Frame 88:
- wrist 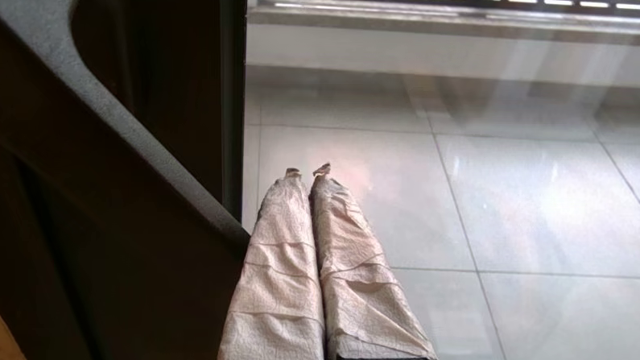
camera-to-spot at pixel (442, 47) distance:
2.0 metres
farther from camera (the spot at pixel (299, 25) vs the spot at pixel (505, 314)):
The spot at pixel (299, 25)
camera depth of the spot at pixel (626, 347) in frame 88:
1.4 metres
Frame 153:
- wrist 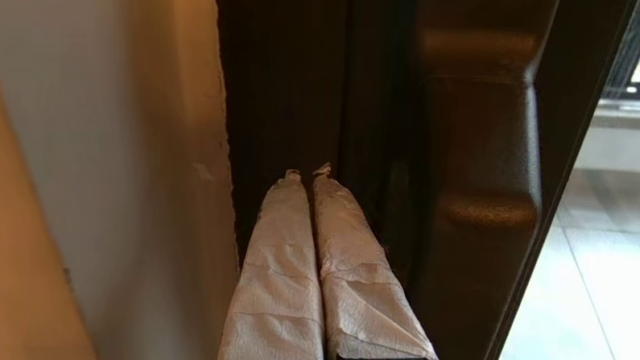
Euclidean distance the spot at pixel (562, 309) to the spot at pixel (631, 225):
0.5 metres
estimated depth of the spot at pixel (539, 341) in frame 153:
1.5 metres
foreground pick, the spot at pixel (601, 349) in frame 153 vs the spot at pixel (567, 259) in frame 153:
The spot at pixel (601, 349) in frame 153
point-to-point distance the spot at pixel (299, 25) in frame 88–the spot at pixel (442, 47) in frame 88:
0.5 metres
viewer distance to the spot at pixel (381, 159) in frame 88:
1.8 metres
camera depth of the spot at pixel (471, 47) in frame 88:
2.0 metres
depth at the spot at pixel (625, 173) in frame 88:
1.9 metres
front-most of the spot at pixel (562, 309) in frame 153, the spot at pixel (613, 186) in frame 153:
The spot at pixel (562, 309) in frame 153
